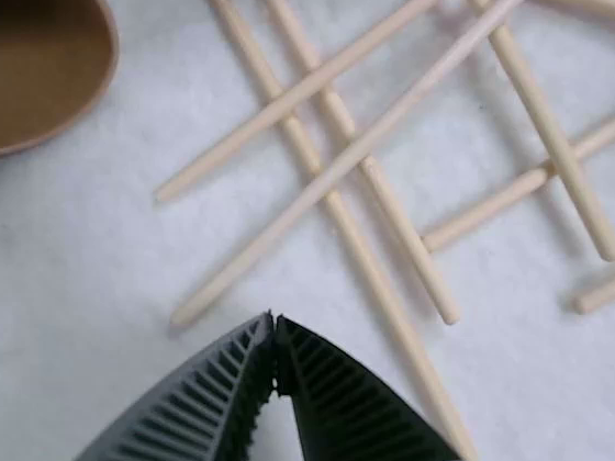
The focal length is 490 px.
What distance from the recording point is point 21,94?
15.9cm

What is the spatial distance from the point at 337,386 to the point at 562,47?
0.116 m

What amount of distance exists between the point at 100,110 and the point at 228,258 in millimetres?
67

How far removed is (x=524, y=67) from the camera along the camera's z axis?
142 mm

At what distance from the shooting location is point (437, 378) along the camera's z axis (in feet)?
0.427

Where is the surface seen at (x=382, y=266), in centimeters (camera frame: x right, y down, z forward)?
(2.1, 1.0, 13.9)

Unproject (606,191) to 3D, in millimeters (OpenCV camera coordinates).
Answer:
(80, -10, 134)

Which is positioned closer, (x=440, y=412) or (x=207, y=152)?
(x=440, y=412)

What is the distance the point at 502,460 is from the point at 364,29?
0.127 meters

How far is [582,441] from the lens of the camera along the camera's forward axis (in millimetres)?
123

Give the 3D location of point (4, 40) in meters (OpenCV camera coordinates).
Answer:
(-0.099, -0.062, 0.162)

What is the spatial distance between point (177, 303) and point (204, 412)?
59 mm

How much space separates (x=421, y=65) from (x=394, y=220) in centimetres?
4.8

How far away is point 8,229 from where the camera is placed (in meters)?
0.158

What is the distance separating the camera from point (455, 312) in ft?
0.432

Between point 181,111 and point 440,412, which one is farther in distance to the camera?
point 181,111

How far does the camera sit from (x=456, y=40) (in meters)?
0.149

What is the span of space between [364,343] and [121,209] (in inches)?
3.31

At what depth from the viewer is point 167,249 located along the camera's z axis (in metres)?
0.149

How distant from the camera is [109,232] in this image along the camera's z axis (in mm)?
153
